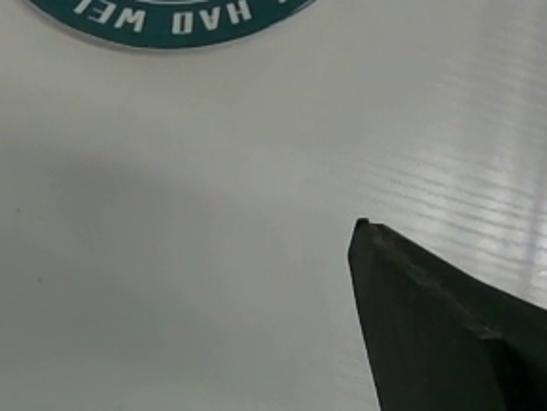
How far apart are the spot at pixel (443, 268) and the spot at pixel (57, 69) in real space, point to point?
about 8.4 in
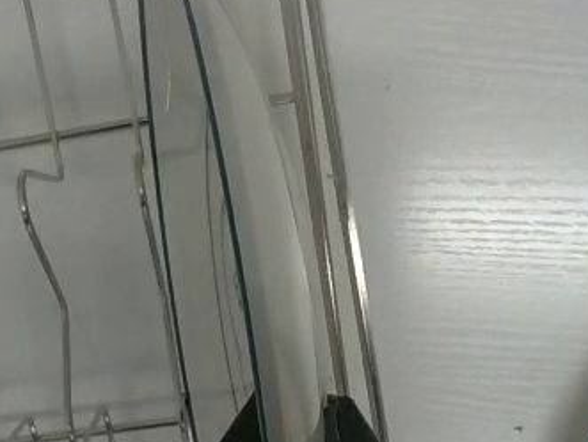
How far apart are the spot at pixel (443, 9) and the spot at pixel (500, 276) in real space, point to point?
about 3.9 in
